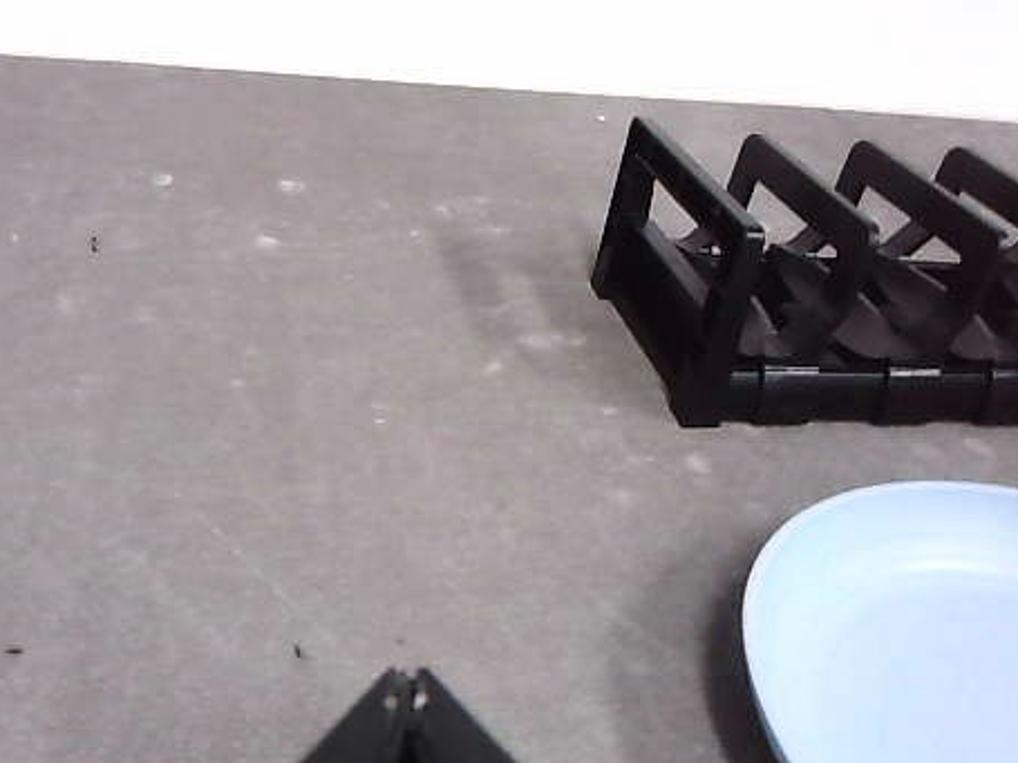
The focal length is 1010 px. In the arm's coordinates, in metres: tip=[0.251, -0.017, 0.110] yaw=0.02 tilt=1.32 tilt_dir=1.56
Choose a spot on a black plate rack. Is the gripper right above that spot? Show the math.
Black plate rack: at (828, 323)
Going straight down, the gripper lands: below the picture
Error right in the picture ≈ 0.166 m
Error up in the picture ≈ 0.256 m
Picture right, in the arm's axes = (cos(yaw), sin(yaw)) = (cos(0.02), sin(0.02)) = (1.000, 0.020)
Picture up, in the arm's axes = (-sin(yaw), cos(yaw)) = (-0.020, 1.000)
Move = error right × picture right + error up × picture up = 0.166 × (1.000, 0.020) + 0.256 × (-0.020, 1.000) = (0.161, 0.259) m
Target = tip + move = (0.251, -0.017) + (0.161, 0.259) = (0.412, 0.242) m
Distance to move = √(0.161² + 0.259²) = 0.305 m
Lined up (within 0.02 m)? 0.305 ≥ 0.02, so no
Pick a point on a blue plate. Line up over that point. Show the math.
Blue plate: at (922, 618)
Going straight down, the gripper lands: below the picture
Error right in the picture ≈ 0.168 m
Error up in the picture ≈ 0.137 m
Picture right, in the arm's axes = (cos(yaw), sin(yaw)) = (cos(0.02), sin(0.02)) = (1.000, 0.020)
Picture up, in the arm's axes = (-sin(yaw), cos(yaw)) = (-0.020, 1.000)
Move = error right × picture right + error up × picture up = 0.168 × (1.000, 0.020) + 0.137 × (-0.020, 1.000) = (0.165, 0.140) m
Target = tip + move = (0.251, -0.017) + (0.165, 0.140) = (0.416, 0.123) m
Distance to move = √(0.165² + 0.140²) = 0.216 m
Already lined up (within 0.02 m)? 0.216 ≥ 0.02, so no
